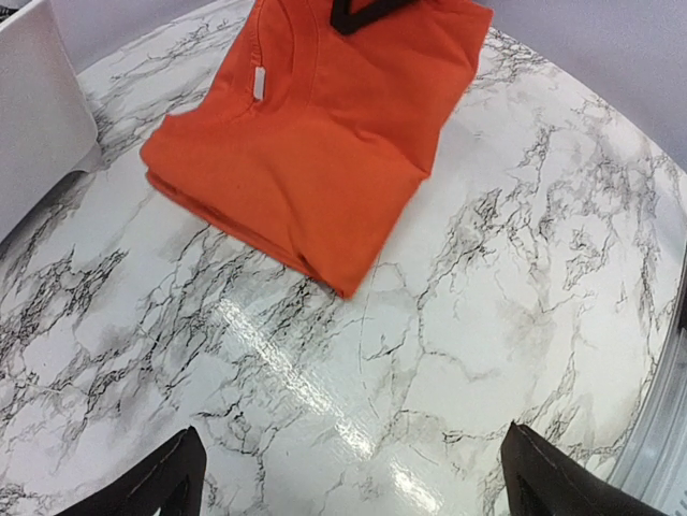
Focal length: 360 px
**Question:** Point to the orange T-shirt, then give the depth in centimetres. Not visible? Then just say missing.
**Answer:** (312, 129), 25.4 centimetres

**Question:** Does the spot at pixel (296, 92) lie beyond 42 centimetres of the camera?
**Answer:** nope

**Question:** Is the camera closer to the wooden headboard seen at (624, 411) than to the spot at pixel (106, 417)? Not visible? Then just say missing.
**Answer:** missing

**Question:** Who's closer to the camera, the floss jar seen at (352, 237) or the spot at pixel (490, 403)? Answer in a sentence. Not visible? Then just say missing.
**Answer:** missing

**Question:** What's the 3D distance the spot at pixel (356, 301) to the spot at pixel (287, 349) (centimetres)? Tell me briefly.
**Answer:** Roughly 5.5 centimetres.

